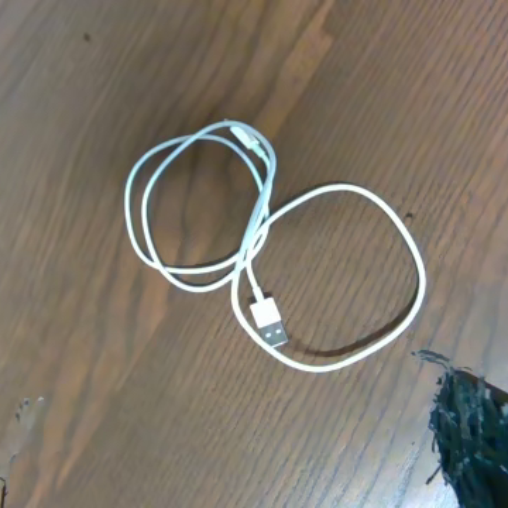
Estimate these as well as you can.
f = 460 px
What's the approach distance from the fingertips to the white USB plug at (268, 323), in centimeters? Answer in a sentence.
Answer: The fingertips would draw level with the white USB plug at (268, 323) after a forward move of 14.6 centimeters.
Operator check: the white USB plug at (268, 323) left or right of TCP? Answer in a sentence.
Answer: The white USB plug at (268, 323) lies to the gripper's right.
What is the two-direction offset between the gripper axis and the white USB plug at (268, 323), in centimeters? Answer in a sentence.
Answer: The sideways and vertical offset from the gripper's axis to the white USB plug at (268, 323) is 3.9 centimeters to the right and 7.2 centimeters down.
